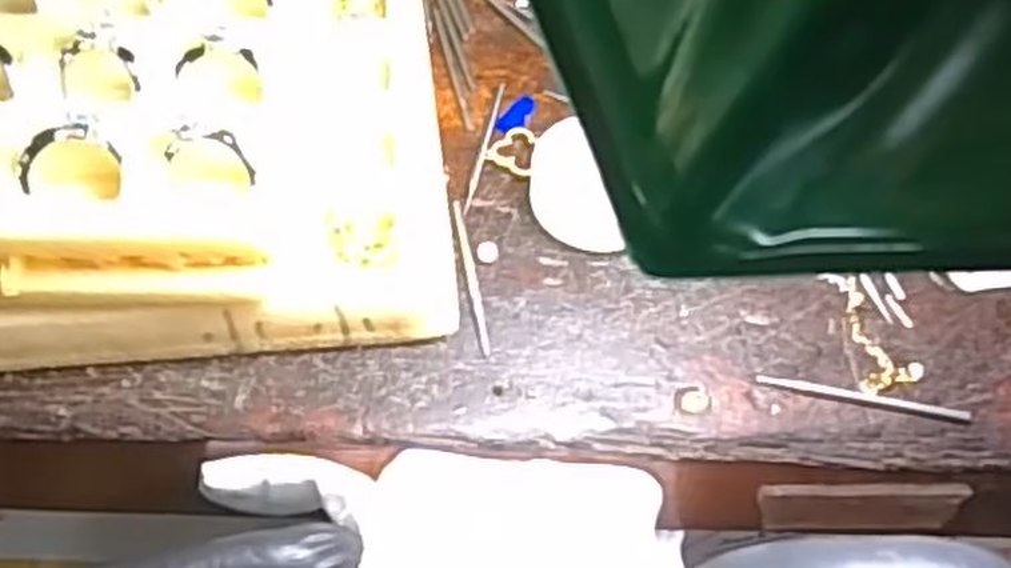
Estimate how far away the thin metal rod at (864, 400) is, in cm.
21.6
